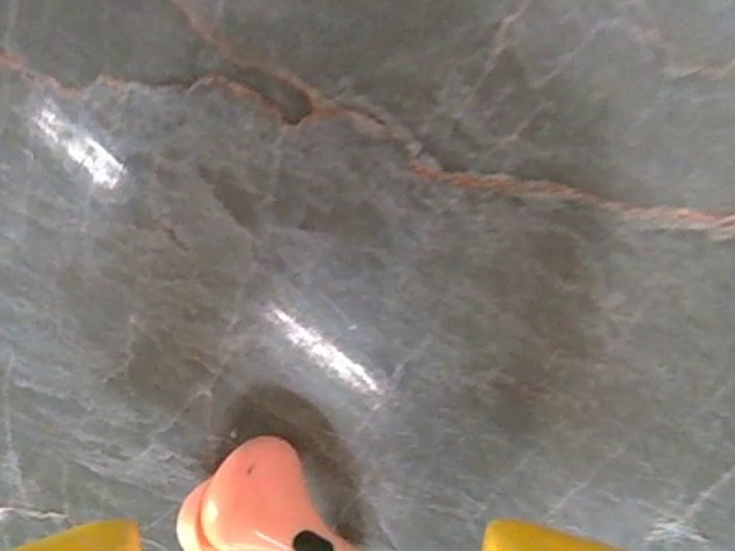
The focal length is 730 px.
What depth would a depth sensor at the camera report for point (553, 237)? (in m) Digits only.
0.09
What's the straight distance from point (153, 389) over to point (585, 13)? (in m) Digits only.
0.07
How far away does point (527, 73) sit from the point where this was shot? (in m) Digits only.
0.08
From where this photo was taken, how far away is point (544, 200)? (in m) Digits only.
0.09
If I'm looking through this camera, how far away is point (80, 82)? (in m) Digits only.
0.08
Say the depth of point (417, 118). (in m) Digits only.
0.08
